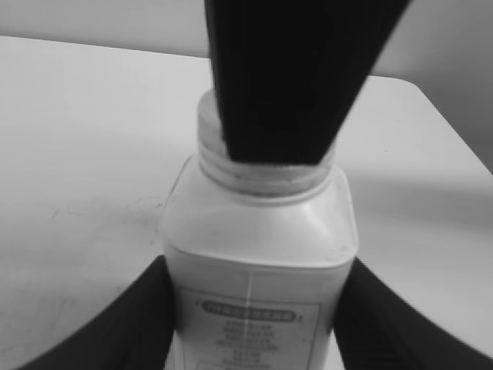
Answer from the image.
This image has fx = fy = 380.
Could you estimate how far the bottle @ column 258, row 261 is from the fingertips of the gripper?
2.7 cm
